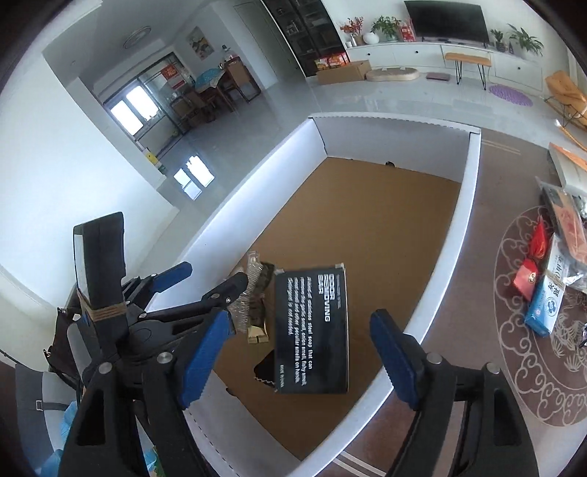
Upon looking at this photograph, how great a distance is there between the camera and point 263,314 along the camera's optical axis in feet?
0.888

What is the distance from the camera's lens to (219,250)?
1.132 feet

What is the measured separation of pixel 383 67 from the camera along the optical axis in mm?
2024

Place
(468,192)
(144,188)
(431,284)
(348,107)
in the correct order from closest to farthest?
(431,284) → (468,192) → (144,188) → (348,107)

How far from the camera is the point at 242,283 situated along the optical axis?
0.612ft

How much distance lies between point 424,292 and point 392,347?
0.076m

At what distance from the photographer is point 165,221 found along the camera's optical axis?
1.894 meters

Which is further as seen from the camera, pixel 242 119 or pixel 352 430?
pixel 242 119

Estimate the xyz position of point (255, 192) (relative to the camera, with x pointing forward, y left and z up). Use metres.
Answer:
(0.364, 0.062, 0.075)

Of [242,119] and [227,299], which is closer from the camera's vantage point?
[227,299]

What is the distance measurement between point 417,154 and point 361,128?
0.101m

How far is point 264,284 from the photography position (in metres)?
0.278

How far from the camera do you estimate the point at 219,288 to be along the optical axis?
0.557 feet

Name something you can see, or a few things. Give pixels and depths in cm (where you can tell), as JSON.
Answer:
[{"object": "bow", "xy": [257, 301], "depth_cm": 26.6}, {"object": "black carton", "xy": [312, 330]}, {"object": "red packet", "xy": [527, 281]}, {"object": "patterned rug", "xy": [532, 367]}]

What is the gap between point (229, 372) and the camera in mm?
263

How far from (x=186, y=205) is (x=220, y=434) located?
219.5cm

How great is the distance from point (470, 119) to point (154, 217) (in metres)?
2.715

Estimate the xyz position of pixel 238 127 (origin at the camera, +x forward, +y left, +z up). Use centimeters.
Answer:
(279.8, 76.1, 153.5)
